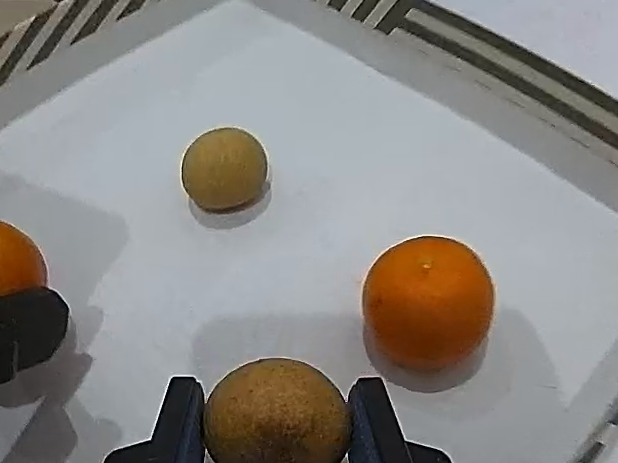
**Question:** Trading the positions of the small brown fruit at (278, 423) and the small orange at (428, 292), which of them, the small brown fruit at (278, 423) or the small orange at (428, 292), moves to the left?
**Answer:** the small orange

**Question:** To close the gap between the small brown fruit at (278, 423) and the small orange at (428, 292) by moving only the small brown fruit at (278, 423), which way should the arm slide it in the image, right or left?
**Answer:** right

